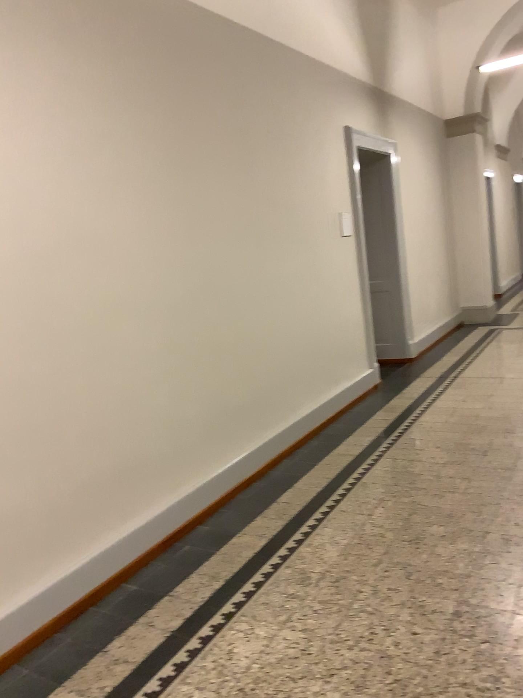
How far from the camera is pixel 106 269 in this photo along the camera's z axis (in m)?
2.81

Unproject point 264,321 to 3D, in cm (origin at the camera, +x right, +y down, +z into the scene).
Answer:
(3, -14, 403)

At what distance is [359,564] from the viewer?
105 inches

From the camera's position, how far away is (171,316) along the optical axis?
3215 millimetres

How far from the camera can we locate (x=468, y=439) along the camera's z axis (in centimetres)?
404

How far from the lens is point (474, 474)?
3469 mm

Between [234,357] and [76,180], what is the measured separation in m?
1.51

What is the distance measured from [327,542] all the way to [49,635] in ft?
4.37

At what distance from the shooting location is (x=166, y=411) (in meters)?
3.15

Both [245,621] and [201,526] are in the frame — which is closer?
[245,621]

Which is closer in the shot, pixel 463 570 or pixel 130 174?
pixel 463 570

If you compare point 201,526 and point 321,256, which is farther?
point 321,256

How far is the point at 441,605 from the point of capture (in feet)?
7.58

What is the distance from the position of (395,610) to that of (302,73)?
3.98m

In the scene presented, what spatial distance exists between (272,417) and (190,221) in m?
1.51

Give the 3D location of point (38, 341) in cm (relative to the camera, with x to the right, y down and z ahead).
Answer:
(-95, 0, 247)

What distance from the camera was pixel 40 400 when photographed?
2.47 m

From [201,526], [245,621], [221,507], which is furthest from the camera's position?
[221,507]

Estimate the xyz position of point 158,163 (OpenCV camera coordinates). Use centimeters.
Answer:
(-56, -97, 315)

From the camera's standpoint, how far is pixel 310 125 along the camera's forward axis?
473 cm

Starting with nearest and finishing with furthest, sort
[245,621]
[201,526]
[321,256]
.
[245,621]
[201,526]
[321,256]

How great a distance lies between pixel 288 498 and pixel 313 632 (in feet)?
4.07

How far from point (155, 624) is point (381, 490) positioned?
156 cm
